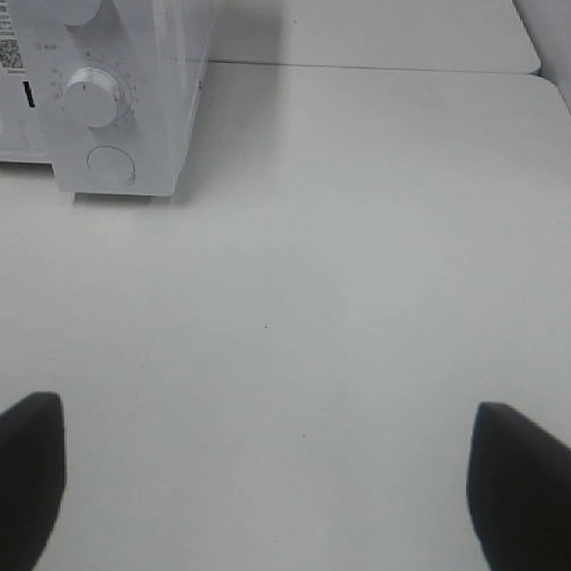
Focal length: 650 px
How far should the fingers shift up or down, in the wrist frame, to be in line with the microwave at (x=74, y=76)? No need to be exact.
4 centimetres up

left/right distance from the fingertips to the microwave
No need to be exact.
13 centimetres to the left

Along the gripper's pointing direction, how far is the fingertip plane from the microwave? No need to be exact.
~36 centimetres

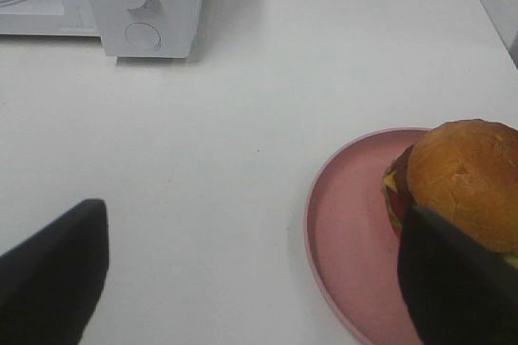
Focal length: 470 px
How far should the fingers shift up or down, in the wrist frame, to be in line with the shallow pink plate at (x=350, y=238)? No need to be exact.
15 centimetres down

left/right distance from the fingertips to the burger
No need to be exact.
14 centimetres to the right

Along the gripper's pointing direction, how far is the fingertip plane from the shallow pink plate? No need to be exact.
~20 centimetres

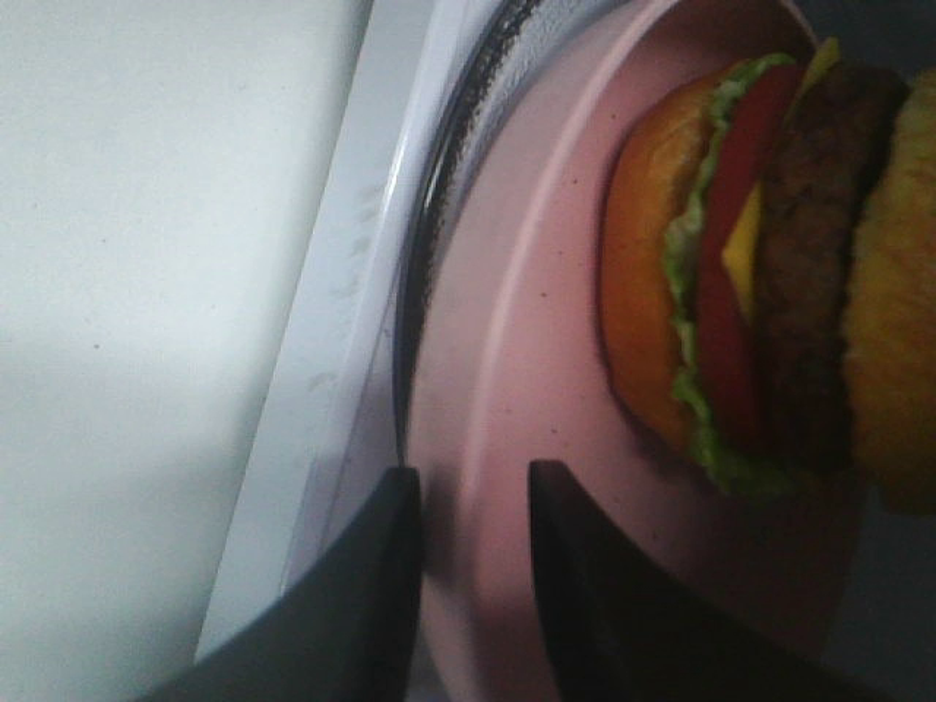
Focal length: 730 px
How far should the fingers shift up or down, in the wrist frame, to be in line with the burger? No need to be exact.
3 centimetres up

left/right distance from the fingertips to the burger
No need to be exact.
6 centimetres to the right

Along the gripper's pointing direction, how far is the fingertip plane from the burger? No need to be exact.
~4 centimetres

